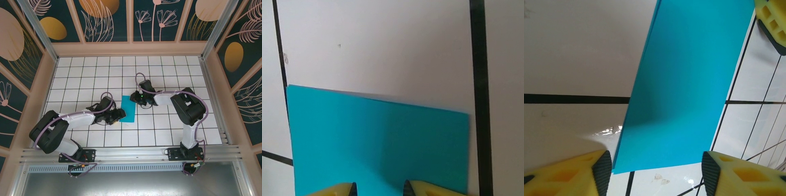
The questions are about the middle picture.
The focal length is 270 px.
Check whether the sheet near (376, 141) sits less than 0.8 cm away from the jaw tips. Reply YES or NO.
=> NO
